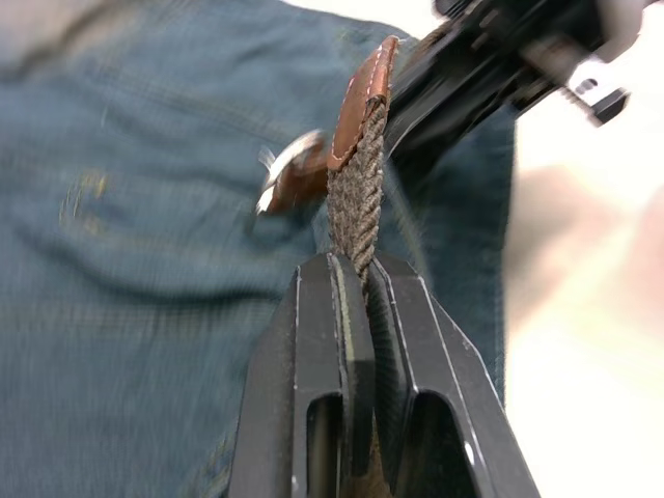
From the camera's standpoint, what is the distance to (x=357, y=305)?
7.0 cm

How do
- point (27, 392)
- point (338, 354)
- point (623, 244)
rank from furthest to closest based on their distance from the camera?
point (623, 244)
point (27, 392)
point (338, 354)

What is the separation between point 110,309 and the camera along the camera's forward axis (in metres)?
0.172

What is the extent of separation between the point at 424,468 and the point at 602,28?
16.2 centimetres

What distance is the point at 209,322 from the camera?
17.0 centimetres

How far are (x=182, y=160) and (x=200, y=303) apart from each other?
0.308ft

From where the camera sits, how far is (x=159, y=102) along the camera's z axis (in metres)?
0.262

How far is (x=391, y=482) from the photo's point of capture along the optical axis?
63 millimetres

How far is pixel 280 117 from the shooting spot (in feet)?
0.855

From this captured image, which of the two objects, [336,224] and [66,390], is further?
[66,390]

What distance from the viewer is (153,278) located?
0.181m

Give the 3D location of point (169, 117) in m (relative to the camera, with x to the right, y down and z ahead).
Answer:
(-0.099, -0.080, 0.253)

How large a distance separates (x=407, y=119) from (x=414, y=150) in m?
0.014

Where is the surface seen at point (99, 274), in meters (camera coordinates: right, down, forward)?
(-0.102, 0.012, 0.182)

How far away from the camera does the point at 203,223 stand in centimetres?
19.9

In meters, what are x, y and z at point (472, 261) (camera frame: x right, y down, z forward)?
(0.066, 0.006, 0.191)

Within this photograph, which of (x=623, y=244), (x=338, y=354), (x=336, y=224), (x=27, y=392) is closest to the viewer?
(x=338, y=354)

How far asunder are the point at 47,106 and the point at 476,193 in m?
0.258

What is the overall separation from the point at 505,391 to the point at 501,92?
12.1 cm

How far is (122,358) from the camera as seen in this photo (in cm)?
16.0

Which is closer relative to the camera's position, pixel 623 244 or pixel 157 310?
pixel 157 310

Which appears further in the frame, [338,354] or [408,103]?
[408,103]

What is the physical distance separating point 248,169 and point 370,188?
15.0cm
